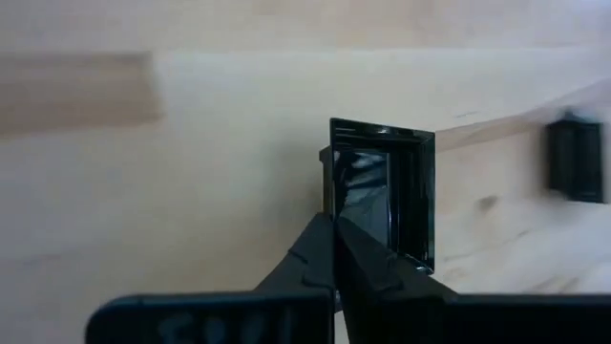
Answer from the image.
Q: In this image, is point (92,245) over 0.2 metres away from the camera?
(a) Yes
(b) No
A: b
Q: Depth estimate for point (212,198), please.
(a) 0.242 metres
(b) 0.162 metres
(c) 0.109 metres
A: c
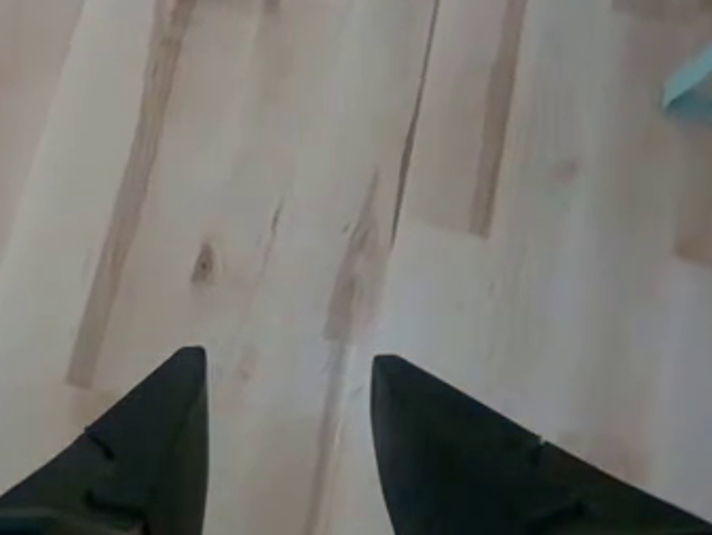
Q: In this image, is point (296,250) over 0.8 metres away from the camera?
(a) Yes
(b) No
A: b
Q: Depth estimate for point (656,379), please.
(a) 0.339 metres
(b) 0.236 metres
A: a
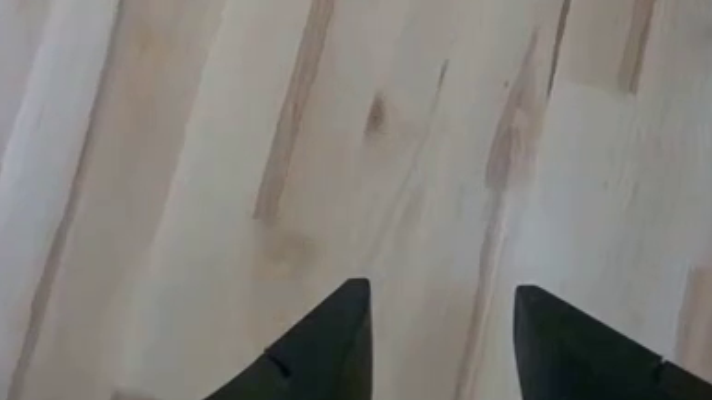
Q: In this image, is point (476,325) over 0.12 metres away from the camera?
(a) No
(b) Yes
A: b
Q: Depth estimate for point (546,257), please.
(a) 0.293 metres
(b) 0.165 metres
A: a
